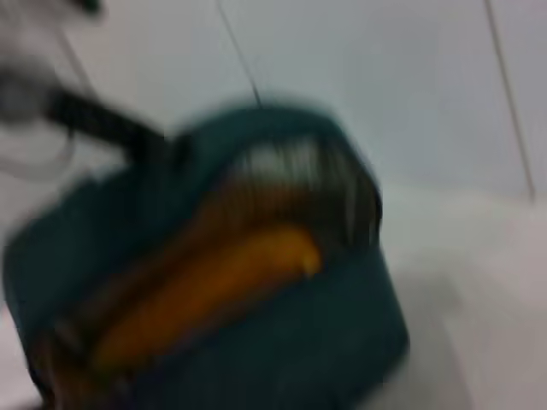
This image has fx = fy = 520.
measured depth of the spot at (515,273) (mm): 414
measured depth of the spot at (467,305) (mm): 397
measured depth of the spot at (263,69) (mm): 685
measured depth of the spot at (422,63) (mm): 477
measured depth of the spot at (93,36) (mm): 1090
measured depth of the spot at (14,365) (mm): 577
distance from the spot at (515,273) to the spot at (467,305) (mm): 52
